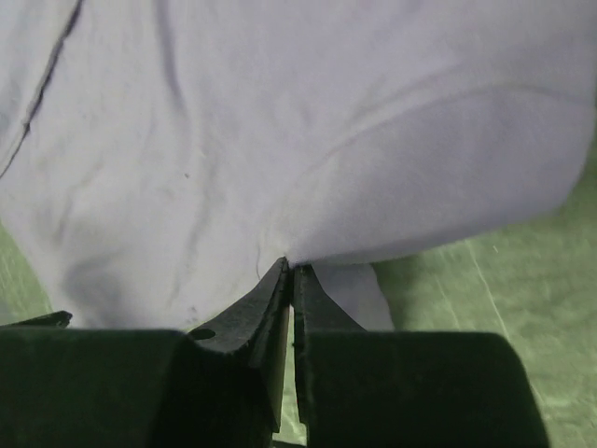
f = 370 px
- range to the lavender t-shirt at (280,140) (inches): 8.8
- d_depth(the spot at (529,103), the spot at (243,302)) (inches): 1.6
- the spot at (202,113) observed depth (inches): 9.8
- the lavender t-shirt at (280,140) → the table at (504,280) length (inches): 5.7
- the table at (504,280) distance from lens (inches): 7.2
